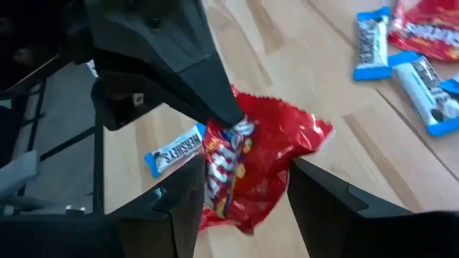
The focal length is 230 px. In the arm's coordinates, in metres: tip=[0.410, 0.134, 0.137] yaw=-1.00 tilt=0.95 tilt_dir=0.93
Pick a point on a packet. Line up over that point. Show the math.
Packet: pixel (435, 104)
Spot straight below the gripper: (250, 166)
Error right in the image ≈ 0.127 m
Error up in the image ≈ 0.080 m
Image right, in the arm's axes = (cos(yaw), sin(yaw)) = (cos(-1.00), sin(-1.00)) = (0.540, -0.841)
Image up, in the arm's axes = (-sin(yaw), cos(yaw)) = (0.841, 0.540)
Move = error right * image right + error up * image up = 0.127 * (0.540, -0.841) + 0.080 * (0.841, 0.540) = (0.136, -0.064) m
Target = tip + move = (0.410, 0.134) + (0.136, -0.064) = (0.546, 0.070) m
Distance to move = sqrt(0.136^2 + (-0.064)^2) = 0.150 m
Lined up before the move (within 0.02 m)? 0.150 >= 0.02, so no
